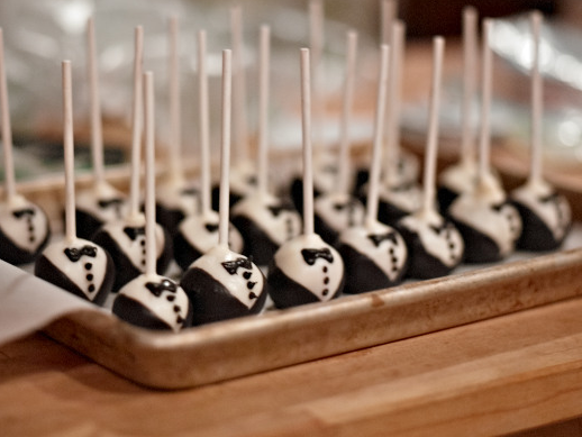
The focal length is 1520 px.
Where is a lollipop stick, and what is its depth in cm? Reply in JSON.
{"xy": [151, 173], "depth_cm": 73.0}
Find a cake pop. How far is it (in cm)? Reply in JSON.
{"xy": [224, 265], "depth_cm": 75.0}
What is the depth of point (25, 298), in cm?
70.2
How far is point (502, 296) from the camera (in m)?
0.774
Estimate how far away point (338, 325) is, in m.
0.713
